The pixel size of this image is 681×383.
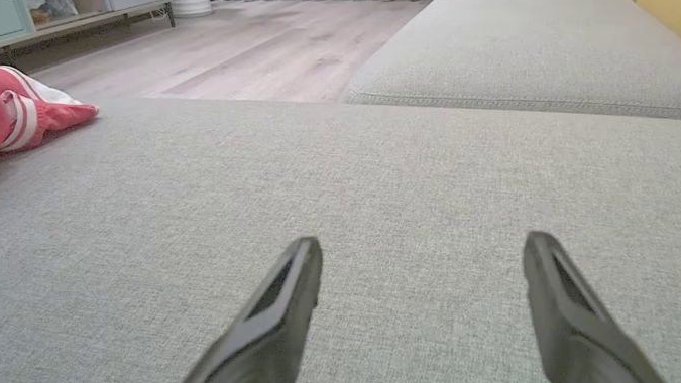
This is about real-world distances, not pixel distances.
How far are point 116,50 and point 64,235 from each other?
105.75 inches

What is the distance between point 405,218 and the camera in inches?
11.39

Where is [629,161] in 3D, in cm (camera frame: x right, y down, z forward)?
(20.1, -2.1, 32.4)

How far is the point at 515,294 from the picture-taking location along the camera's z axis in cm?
22.4

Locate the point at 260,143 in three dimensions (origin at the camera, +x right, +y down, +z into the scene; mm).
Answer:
(-61, -37, 409)

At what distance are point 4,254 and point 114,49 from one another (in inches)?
106.11

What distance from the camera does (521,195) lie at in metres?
0.30

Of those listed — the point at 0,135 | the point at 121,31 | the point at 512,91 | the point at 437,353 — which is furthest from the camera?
the point at 121,31

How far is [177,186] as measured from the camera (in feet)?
1.17

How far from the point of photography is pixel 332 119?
1.488ft

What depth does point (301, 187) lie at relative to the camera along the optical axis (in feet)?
1.09

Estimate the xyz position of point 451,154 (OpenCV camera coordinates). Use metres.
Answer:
(0.081, -0.027, 0.357)

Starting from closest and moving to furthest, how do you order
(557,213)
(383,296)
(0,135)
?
(383,296), (557,213), (0,135)

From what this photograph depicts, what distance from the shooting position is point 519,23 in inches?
33.23

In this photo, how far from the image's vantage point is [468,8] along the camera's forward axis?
40.24 inches

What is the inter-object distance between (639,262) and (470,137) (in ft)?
0.59

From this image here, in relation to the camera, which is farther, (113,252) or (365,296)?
(113,252)

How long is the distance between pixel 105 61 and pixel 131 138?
229.1cm

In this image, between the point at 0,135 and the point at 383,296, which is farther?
the point at 0,135

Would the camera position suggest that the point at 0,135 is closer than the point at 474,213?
No

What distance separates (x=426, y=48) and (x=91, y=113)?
470 mm

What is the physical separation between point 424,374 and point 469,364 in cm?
1.9

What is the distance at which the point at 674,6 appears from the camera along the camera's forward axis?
101.5cm
